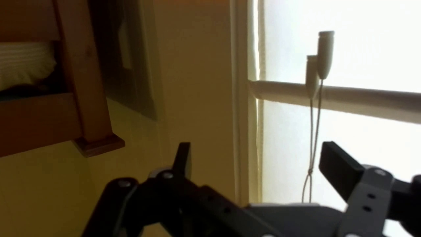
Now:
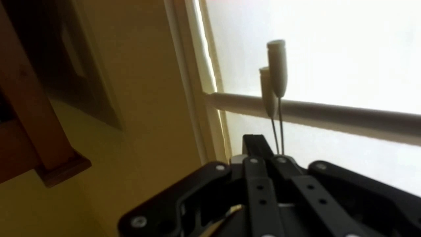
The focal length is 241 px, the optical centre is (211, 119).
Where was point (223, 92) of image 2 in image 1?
[267, 80]
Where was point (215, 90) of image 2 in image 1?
[258, 80]
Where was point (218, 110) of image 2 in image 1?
[257, 99]
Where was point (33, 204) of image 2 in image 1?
[48, 191]
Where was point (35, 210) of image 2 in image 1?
[48, 197]
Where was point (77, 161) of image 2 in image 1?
[113, 139]
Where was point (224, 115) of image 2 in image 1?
[262, 104]
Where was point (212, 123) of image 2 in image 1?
[250, 109]
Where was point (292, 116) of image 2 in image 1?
[331, 101]
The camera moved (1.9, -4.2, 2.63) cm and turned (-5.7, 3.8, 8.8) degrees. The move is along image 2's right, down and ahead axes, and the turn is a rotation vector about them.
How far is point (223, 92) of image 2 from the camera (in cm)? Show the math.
In image 1: (267, 80)
Lens distortion: small
With the camera's turn undone = (267, 80) rotated by (5.7, -3.8, -8.8) degrees = (243, 49)
Parallax in y = 49 − 92 = -43 px
Pixels from centre = 49 − 119 = -70 px
Depth = (focal length × move down − pixels from centre × move ahead) / parallax = (241 × (-4.2) − (-70) × 2.63) / (-43) = (-1012.2 − (-184.1)) / (-43) = -828.1 / (-43) = 19.3 cm
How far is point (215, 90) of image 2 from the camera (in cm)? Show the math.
In image 1: (258, 80)
Lens distortion: small
With the camera's turn undone = (258, 80) rotated by (5.7, -3.8, -8.8) degrees = (234, 50)
Parallax in y = 50 − 90 = -40 px
Pixels from centre = 50 − 119 = -69 px
Depth = (focal length × move down − pixels from centre × move ahead) / parallax = (241 × (-4.2) − (-69) × 2.63) / (-40) = (-1012.2 − (-181.47)) / (-40) = -830.73 / (-40) = 20.8 cm
